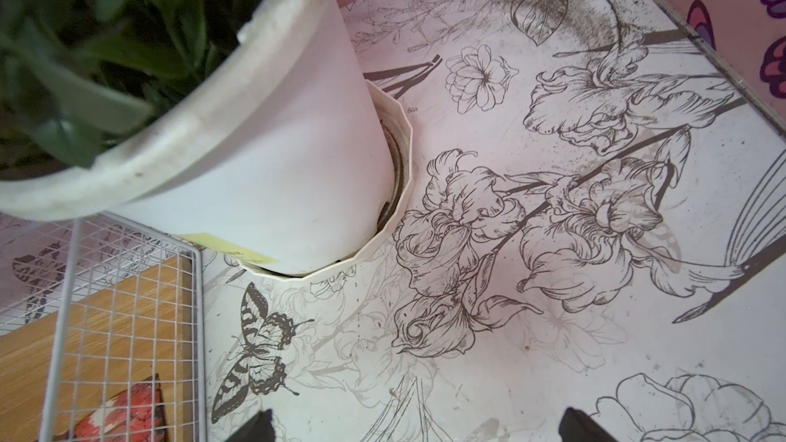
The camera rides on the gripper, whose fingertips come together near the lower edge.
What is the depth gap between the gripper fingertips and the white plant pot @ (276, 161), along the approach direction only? Looks like 0.059 metres.
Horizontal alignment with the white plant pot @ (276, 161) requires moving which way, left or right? I'm going with left.
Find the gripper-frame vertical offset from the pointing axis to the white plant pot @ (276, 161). You'd move 0.068 metres up.
